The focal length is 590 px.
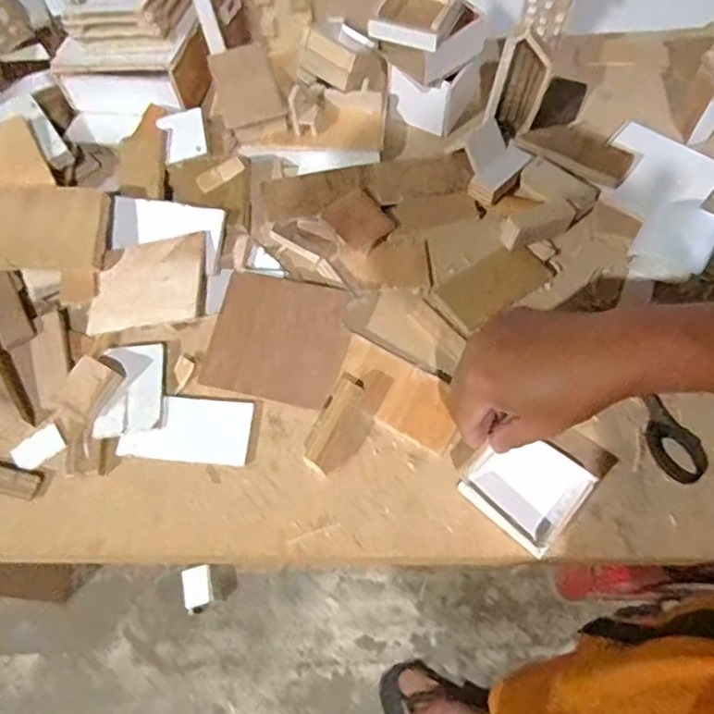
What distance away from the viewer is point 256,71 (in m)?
0.559

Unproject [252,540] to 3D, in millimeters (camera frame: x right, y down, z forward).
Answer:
(-77, 135, 434)

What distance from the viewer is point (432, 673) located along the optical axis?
109.7 centimetres

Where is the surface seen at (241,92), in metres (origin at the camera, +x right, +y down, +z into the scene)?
(-0.108, -0.248, 0.554)

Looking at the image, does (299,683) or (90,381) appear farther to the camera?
(299,683)

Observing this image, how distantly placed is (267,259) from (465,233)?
178 millimetres

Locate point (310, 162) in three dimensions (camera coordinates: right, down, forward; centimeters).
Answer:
(-4.4, -18.2, 55.4)

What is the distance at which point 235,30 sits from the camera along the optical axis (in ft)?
1.900

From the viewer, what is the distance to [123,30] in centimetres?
54.3

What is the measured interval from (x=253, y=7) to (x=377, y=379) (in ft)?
1.296

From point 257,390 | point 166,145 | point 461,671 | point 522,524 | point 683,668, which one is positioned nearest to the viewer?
point 683,668

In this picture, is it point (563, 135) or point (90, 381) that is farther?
point (563, 135)

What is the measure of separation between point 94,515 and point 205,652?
0.845 m

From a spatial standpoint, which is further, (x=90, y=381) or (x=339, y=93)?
(x=339, y=93)

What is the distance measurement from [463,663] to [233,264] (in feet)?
3.084

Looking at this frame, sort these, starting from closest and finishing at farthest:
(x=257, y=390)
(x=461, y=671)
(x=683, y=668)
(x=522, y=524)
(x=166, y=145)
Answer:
(x=683, y=668) → (x=522, y=524) → (x=257, y=390) → (x=166, y=145) → (x=461, y=671)

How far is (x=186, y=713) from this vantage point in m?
1.113

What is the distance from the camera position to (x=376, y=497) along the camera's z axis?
442mm

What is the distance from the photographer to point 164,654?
114.9 centimetres

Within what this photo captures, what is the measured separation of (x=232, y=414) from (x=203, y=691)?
2.971 feet

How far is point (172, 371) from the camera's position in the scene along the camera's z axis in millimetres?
485

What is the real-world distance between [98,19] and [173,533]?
0.464 m

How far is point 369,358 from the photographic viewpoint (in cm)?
47.7
